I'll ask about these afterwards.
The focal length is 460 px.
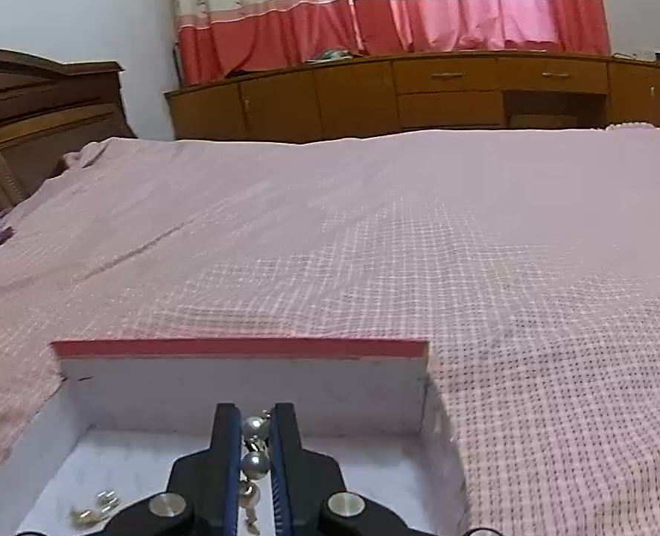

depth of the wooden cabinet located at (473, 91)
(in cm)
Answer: 197.5 cm
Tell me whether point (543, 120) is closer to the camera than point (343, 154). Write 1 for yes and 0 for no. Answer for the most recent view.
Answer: 0
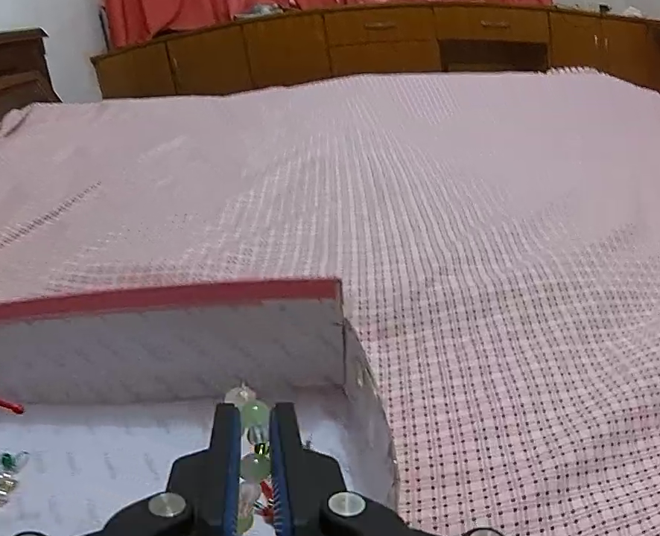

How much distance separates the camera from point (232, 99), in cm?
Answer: 106.3 cm
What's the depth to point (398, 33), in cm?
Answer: 189.9 cm
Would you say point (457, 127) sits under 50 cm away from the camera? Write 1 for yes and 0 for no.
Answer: 0
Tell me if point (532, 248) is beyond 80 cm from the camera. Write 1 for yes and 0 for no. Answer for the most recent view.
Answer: 0
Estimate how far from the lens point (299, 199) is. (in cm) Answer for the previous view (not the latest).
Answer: 78.9 cm
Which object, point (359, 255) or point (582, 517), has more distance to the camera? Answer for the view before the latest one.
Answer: Point (359, 255)
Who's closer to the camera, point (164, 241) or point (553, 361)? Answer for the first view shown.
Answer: Point (553, 361)
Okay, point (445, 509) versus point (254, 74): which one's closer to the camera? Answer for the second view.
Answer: Point (445, 509)
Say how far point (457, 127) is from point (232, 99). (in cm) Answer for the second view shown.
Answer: 61.5 cm
